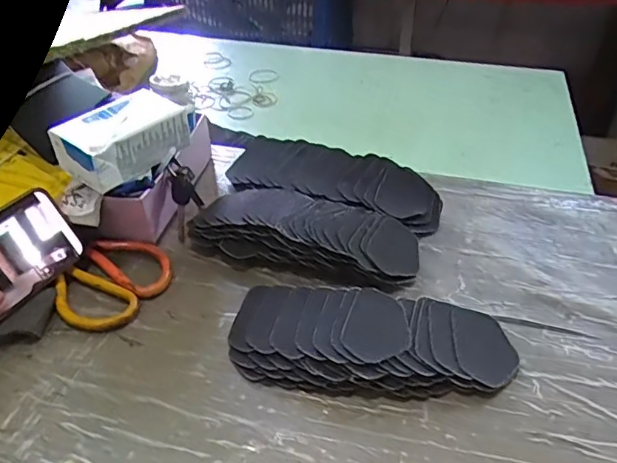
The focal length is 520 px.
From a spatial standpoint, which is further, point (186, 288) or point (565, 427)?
point (186, 288)

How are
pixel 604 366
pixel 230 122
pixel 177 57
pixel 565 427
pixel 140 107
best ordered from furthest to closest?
pixel 177 57 → pixel 230 122 → pixel 140 107 → pixel 604 366 → pixel 565 427

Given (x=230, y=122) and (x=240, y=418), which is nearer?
(x=240, y=418)

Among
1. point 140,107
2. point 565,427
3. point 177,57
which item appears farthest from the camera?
point 177,57

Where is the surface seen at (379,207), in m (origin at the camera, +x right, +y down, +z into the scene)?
(0.071, -0.024, 0.517)

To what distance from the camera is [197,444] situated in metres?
0.372

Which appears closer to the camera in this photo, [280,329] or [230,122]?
[280,329]

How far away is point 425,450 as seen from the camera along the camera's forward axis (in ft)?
1.198

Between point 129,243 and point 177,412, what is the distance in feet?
0.604

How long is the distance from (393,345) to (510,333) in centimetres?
11.0

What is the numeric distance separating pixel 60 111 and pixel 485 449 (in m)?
0.467

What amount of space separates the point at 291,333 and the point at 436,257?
0.572 ft

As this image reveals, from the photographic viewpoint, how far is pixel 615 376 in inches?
16.03

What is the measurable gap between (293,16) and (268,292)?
3.634ft

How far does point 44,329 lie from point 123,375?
0.089m

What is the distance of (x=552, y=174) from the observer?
0.822 metres

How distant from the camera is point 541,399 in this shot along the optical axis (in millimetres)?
394

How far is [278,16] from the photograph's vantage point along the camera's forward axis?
1394mm

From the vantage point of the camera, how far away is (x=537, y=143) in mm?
795

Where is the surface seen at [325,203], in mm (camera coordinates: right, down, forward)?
(17, -28, 517)

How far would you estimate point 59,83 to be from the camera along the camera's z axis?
50.1cm

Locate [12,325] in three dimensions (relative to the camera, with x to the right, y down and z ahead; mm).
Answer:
(-246, 78, 434)

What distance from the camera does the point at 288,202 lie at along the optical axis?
1.707 ft
